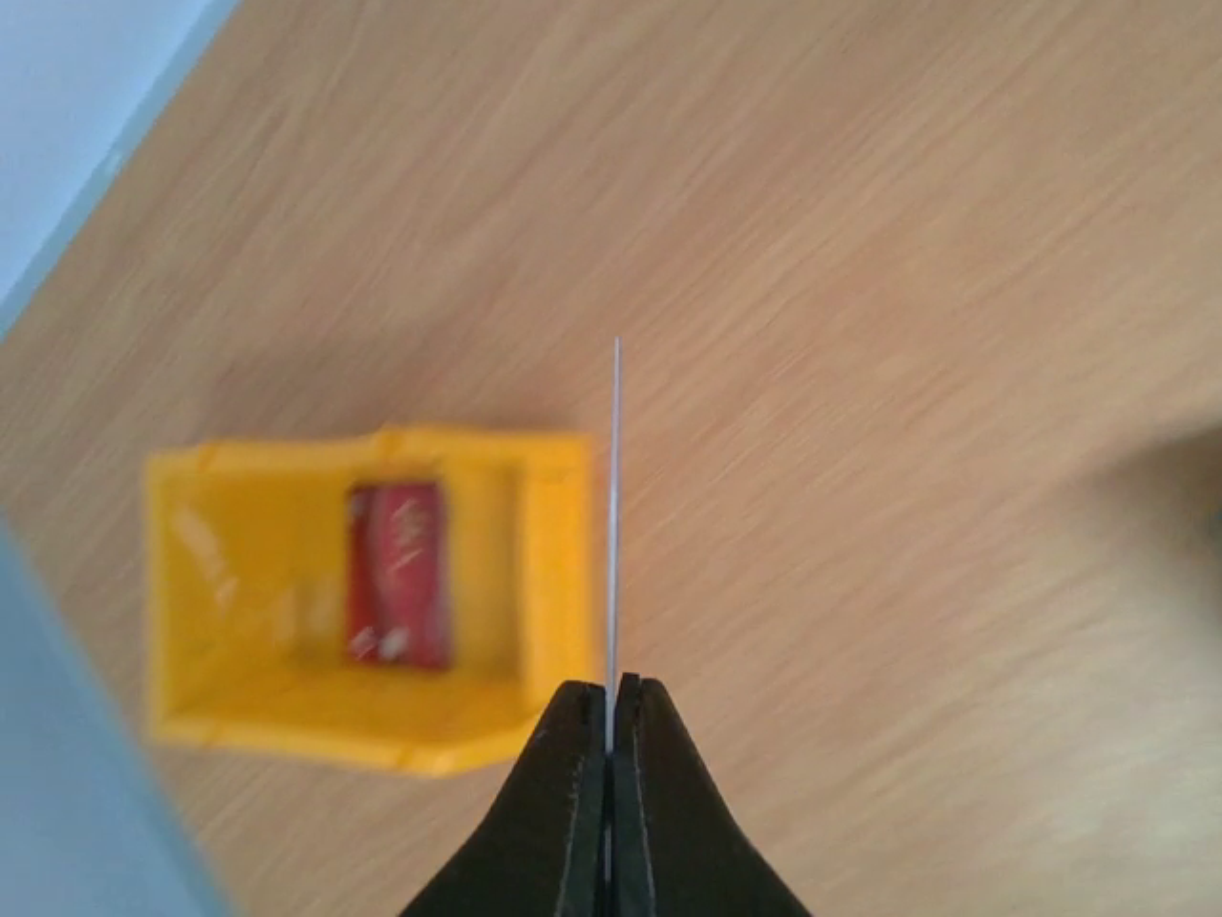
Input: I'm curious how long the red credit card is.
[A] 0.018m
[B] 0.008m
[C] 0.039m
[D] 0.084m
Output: [D] 0.084m
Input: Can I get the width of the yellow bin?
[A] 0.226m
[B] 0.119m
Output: [B] 0.119m
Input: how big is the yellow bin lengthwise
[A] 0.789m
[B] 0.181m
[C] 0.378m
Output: [B] 0.181m
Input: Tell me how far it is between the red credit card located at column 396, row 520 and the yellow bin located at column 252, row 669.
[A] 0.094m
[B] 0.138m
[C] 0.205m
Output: [A] 0.094m
